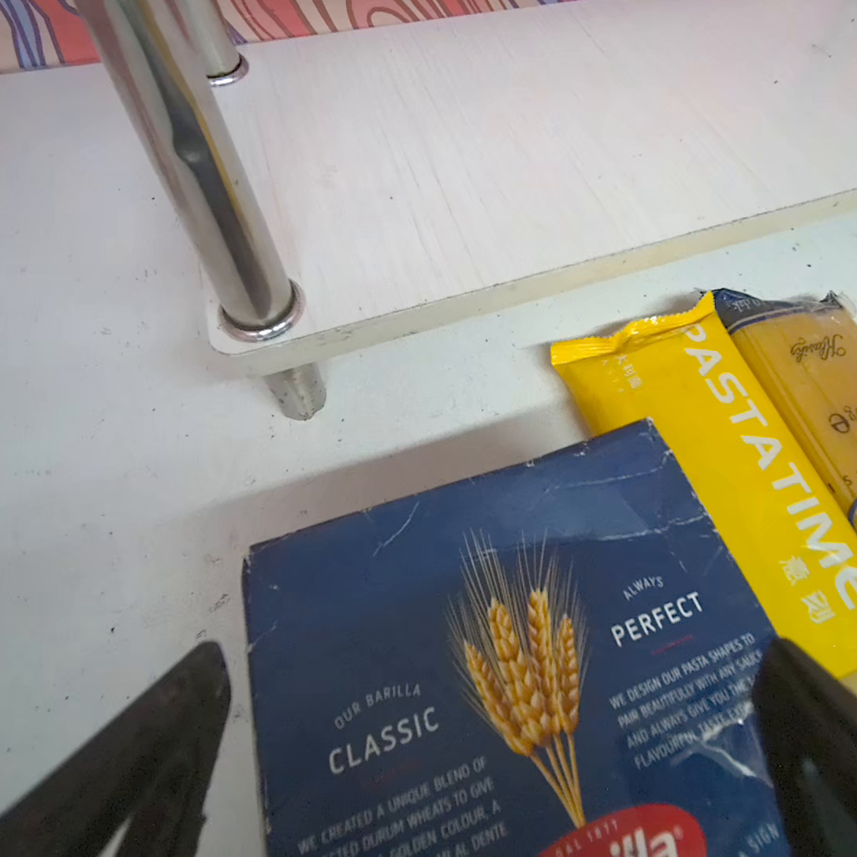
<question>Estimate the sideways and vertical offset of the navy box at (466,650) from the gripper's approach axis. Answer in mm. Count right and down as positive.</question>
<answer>-5, 40</answer>
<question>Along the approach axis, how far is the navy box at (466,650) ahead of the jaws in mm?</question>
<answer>36</answer>
